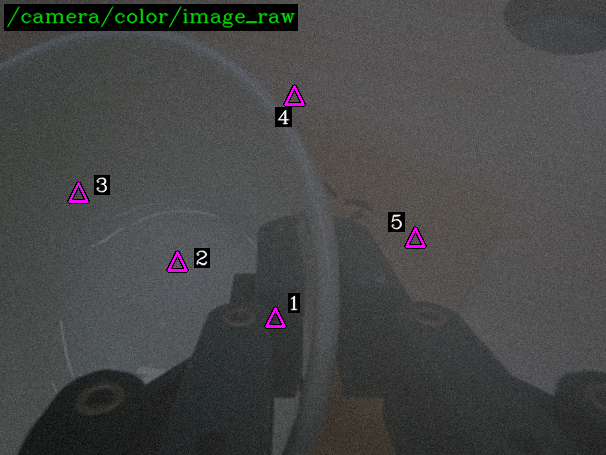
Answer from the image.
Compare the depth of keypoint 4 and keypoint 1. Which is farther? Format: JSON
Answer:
{"value": "keypoint 4"}
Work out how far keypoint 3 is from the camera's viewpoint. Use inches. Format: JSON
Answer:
{"value_in": 6.5}
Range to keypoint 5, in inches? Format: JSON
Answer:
{"value_in": 5.5}
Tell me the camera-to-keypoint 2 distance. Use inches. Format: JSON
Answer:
{"value_in": 6.5}
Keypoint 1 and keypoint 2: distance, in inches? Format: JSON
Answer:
{"value_in": 4.0}
